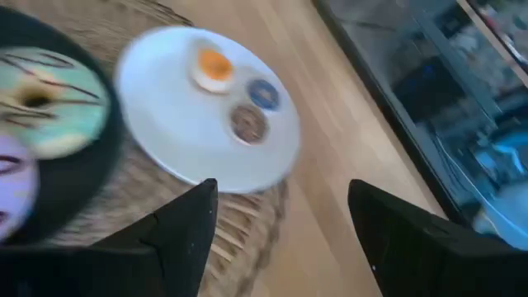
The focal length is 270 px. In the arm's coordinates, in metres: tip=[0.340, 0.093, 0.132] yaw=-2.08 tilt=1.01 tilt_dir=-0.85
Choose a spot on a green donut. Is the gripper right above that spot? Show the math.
Green donut: pixel (49, 101)
Where the gripper would land: (194, 254)
Error right in the image ~ -0.123 m
Error up in the image ~ 0.079 m
Image right, in the arm's axes = (cos(yaw), sin(yaw)) = (cos(-2.08), sin(-2.08)) = (-0.487, -0.873)
Image up, in the arm's axes = (-sin(yaw), cos(yaw)) = (0.873, -0.487)
Move = error right * image right + error up * image up = -0.123 * (-0.487, -0.873) + 0.079 * (0.873, -0.487) = (0.129, 0.069) m
New position = tip + move = (0.340, 0.093) + (0.129, 0.069) = (0.469, 0.162) m
Distance to move = sqrt(0.129**2 + 0.069**2) = 0.146 m
Lined up (within 0.02 m)? 0.146 >= 0.02, so no
